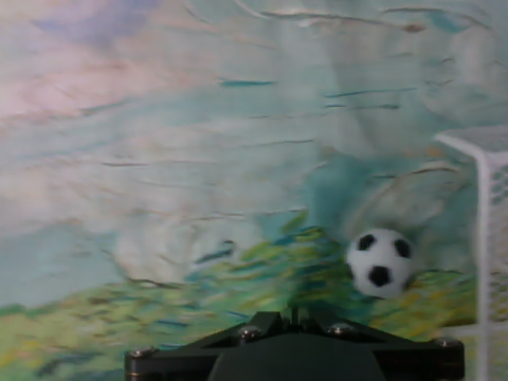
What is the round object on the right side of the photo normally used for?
Playing a sport
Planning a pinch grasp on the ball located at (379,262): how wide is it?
The estimated width of the ball located at (379,262) is 3.1 centimeters.
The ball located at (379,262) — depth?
The distance between the camera and the ball located at (379,262) comes out to 22.2 centimeters.
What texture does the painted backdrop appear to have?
It appears to have thick, raised brushstrokes with uneven ridges.
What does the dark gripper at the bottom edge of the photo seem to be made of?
Metal or hard plastic
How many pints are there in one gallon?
Eight pints
